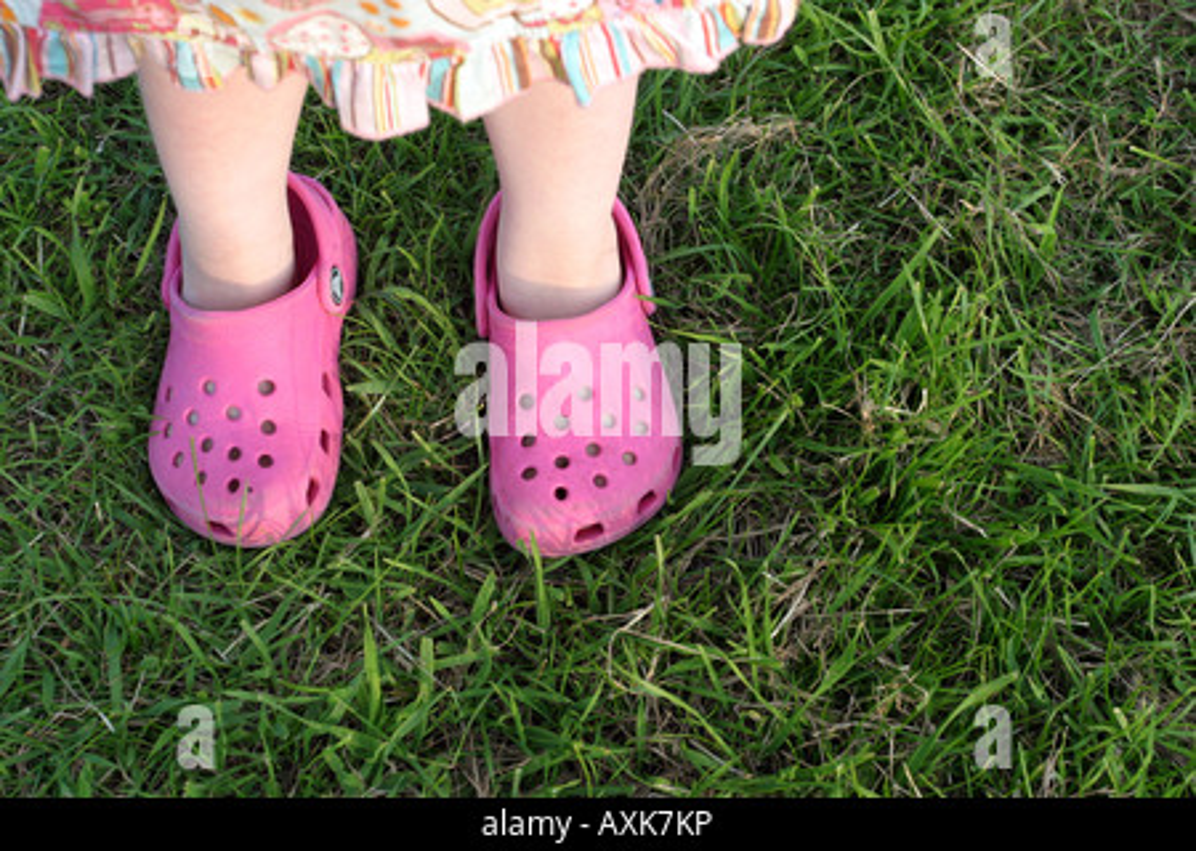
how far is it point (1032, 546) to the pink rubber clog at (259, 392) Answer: roughly 12.6 in
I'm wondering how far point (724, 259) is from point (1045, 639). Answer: roughly 8.7 in
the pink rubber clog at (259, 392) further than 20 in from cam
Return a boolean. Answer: true
